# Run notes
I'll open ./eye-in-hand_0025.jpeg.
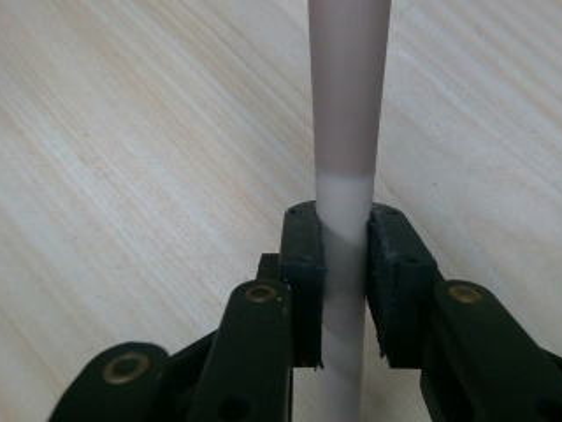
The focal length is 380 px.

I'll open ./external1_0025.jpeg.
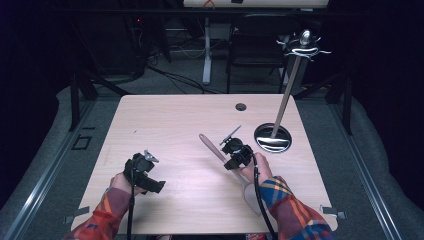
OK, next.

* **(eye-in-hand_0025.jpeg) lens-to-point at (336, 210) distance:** 8.3 centimeters.
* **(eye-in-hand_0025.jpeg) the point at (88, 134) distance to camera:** 16.5 centimeters.
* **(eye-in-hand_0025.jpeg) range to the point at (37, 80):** 17.1 centimeters.
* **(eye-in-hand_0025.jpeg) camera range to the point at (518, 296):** 13.6 centimeters.
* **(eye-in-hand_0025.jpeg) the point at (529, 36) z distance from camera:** 14.1 centimeters.
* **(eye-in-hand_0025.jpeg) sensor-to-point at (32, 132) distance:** 17.0 centimeters.
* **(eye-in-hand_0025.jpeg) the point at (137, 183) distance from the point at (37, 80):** 6.6 centimeters.
